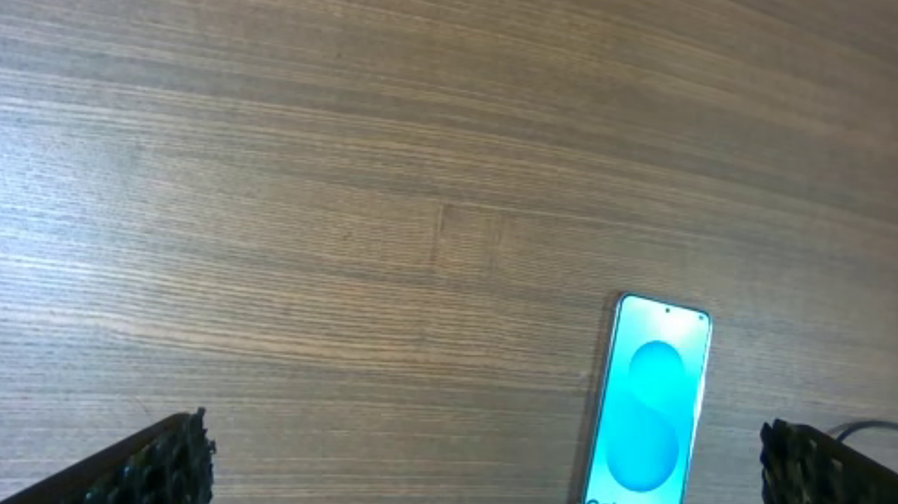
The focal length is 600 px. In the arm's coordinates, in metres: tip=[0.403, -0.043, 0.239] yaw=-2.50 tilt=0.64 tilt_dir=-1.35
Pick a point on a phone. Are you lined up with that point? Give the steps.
Phone: pixel (659, 337)
Where the gripper would land if it went straight down: (363, 347)
Gap right in the picture ≈ 0.189 m
Gap up in the picture ≈ 0.005 m
Picture right, in the arm's axes = (cos(yaw), sin(yaw)) = (cos(-2.50), sin(-2.50)) = (-0.801, -0.598)
Picture up, in the arm's axes = (-sin(yaw), cos(yaw)) = (0.598, -0.801)
Move = gap right × picture right + gap up × picture up = 0.189 × (-0.801, -0.598) + 0.005 × (0.598, -0.801) = (-0.148, -0.117) m
Goal = tip + move = (0.403, -0.043) + (-0.148, -0.117) = (0.255, -0.160) m
Length of the move = √((-0.148)² + (-0.117)²) = 0.189 m
Lined up (within 0.02 m)? 0.189 ≥ 0.02, so no
